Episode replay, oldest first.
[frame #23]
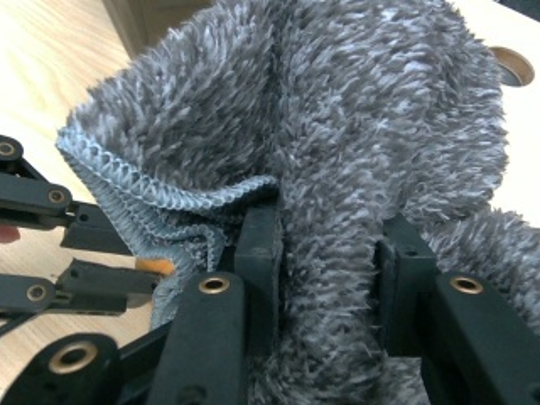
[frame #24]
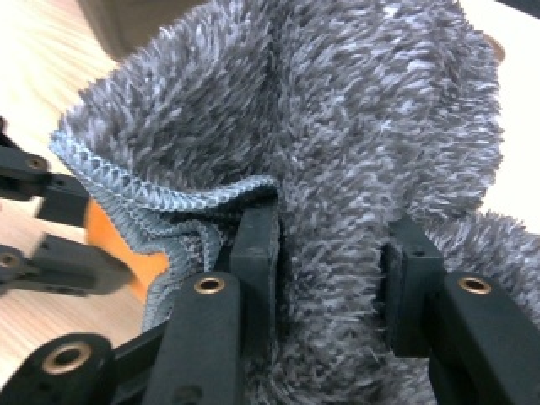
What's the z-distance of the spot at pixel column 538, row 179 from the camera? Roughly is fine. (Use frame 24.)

Estimated at 25 centimetres.

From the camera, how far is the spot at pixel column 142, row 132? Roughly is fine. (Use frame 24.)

The camera is 8 centimetres from the spot at pixel column 142, row 132.

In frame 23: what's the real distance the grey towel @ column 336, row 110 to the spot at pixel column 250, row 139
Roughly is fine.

Straight line: 2 centimetres.

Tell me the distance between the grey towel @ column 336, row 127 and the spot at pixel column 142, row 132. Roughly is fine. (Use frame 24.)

Roughly 4 centimetres.

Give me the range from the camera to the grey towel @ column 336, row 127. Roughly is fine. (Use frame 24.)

It's roughly 8 centimetres from the lens.

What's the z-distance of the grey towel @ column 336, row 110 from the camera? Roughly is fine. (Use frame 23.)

That's 8 centimetres.

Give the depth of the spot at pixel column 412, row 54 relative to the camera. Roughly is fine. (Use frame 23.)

It's about 8 centimetres away.

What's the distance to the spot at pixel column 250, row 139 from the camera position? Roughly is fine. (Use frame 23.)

Around 9 centimetres.

